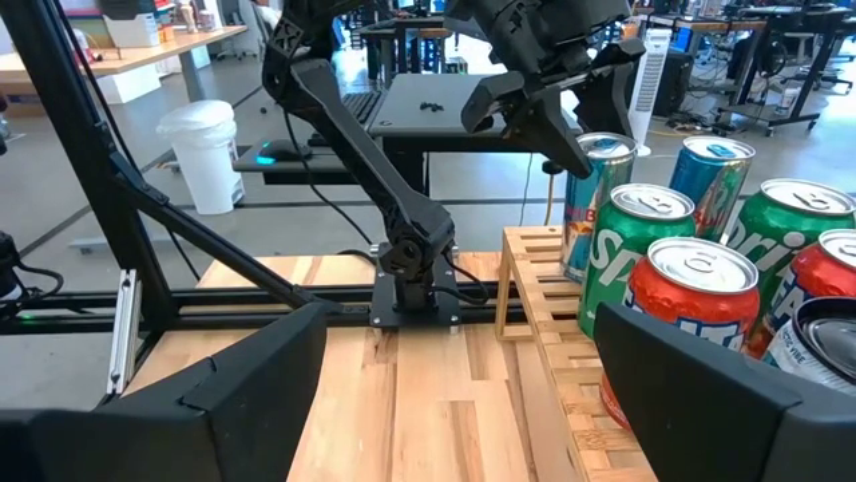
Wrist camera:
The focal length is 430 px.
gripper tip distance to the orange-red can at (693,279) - 172 mm
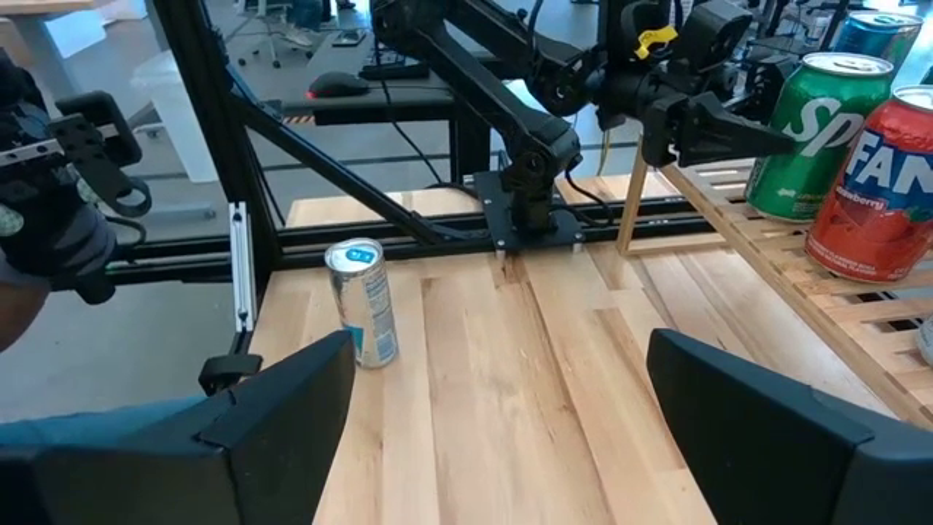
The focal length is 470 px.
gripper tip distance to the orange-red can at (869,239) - 338 mm
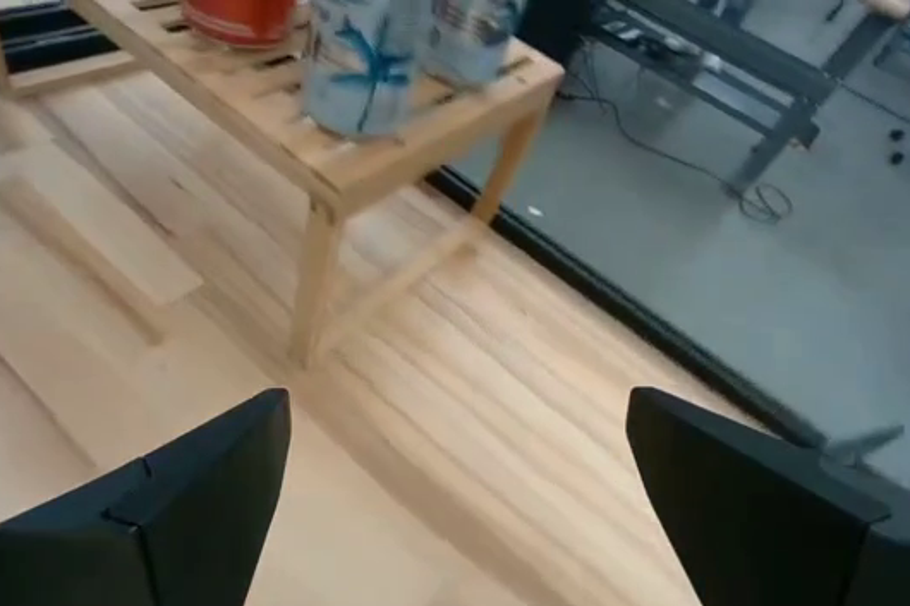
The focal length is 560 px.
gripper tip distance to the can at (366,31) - 209 mm
